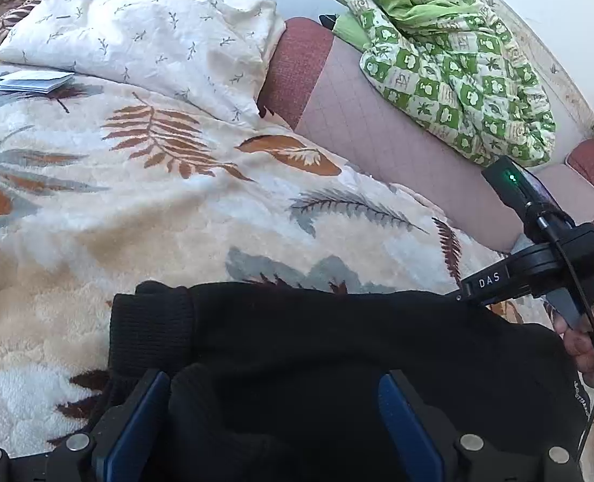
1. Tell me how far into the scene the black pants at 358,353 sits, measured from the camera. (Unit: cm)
16.6cm.
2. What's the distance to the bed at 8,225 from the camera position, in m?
0.110m.
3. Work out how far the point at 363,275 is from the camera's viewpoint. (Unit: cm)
27.8cm.
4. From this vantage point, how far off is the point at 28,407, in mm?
76mm.
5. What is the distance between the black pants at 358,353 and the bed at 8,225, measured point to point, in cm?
18.9cm.
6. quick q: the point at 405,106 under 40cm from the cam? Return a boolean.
False
